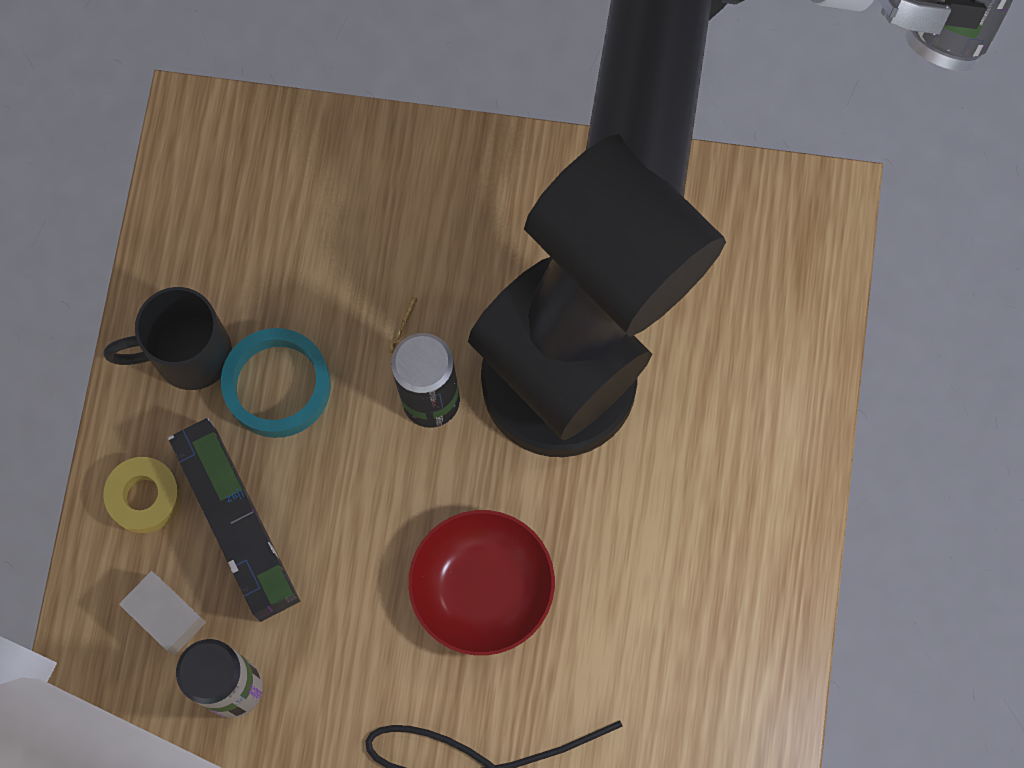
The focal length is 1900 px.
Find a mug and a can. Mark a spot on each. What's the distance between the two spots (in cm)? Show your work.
Mug: pixel (177, 339), depth ≈ 176.1 cm
Can: pixel (219, 678), depth ≈ 154.9 cm
Difference in the image plane ≈ 29.1 cm
Depth difference = 176.1 − 154.9 = 21.2 cm
Distance = √(difference in the image plane² + depth difference²) = √(29.1² + 21.2²) = 36.0 cm
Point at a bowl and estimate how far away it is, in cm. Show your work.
Pixel: (481, 582)
Opposite edges: (408, 583), (554, 583)
Span in pixels = 554 − 408 = 146 px
True span ≈ 12.9 cm
Depth = focal length × true span ÷ span in pixels = 1900 × 12.9 ÷ 146 = 167.9 cm
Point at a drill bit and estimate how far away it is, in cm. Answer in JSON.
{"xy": [404, 323], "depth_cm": 176.1}
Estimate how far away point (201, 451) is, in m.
1.69
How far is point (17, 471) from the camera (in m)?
2.71
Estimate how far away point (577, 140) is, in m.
1.81
